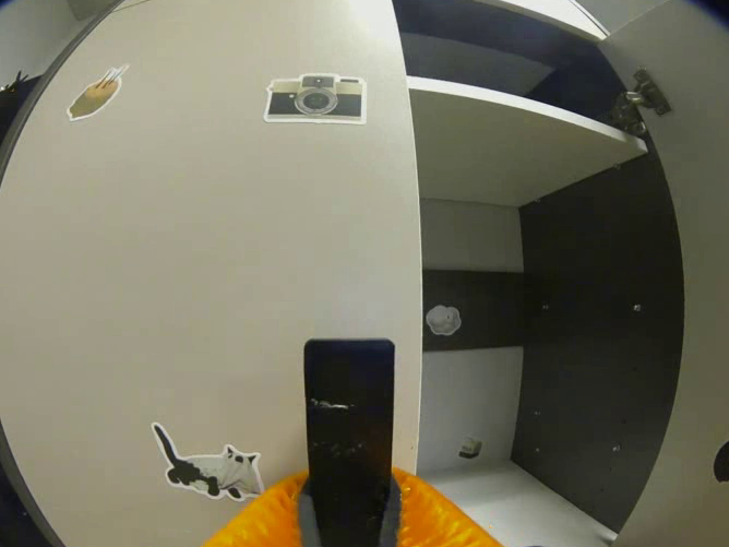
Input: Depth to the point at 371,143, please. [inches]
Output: 6.2 inches
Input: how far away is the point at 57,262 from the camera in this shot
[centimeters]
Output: 12.6 centimeters
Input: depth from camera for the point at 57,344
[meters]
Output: 0.120 meters
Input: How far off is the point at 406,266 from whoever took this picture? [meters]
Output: 0.150 meters
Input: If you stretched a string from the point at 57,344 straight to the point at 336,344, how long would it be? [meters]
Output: 0.145 meters
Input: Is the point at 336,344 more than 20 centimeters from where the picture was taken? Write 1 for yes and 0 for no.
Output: 0
